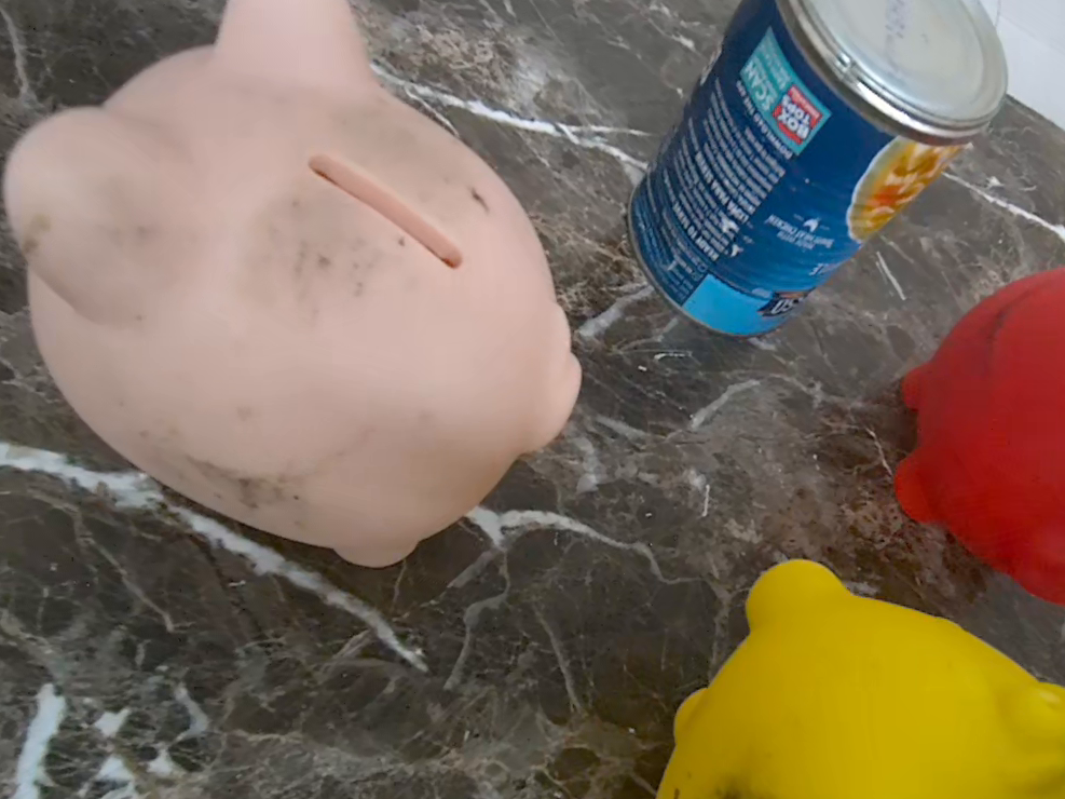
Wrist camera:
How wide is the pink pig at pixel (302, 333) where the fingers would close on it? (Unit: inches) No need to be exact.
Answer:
4 in
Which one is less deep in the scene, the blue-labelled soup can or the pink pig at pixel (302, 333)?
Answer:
the pink pig
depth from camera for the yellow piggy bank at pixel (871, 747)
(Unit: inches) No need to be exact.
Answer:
6 in
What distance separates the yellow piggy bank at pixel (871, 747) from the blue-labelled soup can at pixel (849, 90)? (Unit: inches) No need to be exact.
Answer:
6 in
